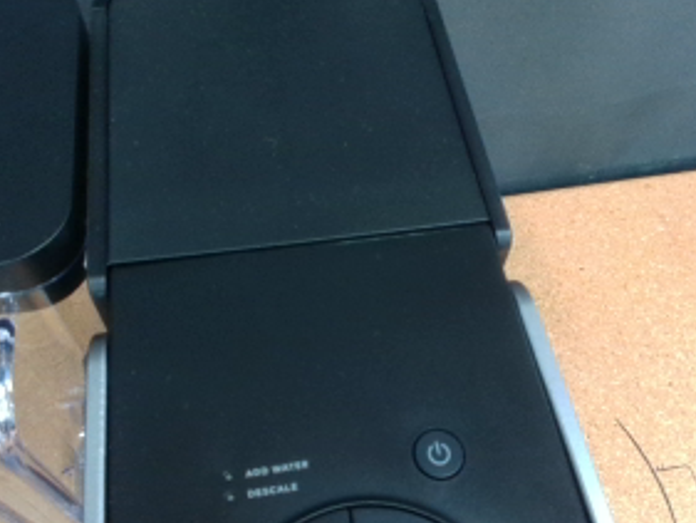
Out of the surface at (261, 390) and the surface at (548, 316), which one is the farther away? The surface at (548, 316).
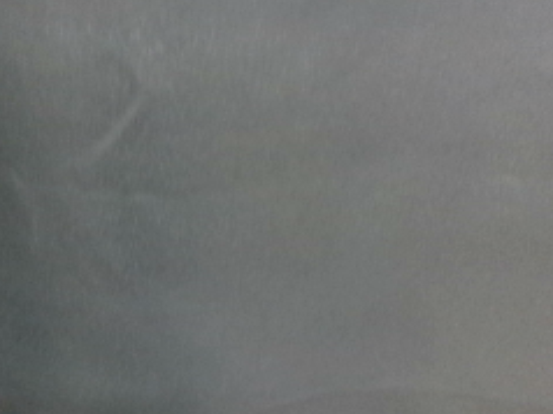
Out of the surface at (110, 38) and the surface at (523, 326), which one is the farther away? The surface at (523, 326).
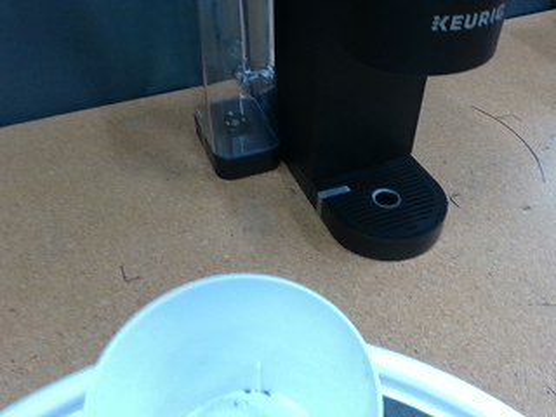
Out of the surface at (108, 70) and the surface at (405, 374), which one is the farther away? The surface at (108, 70).
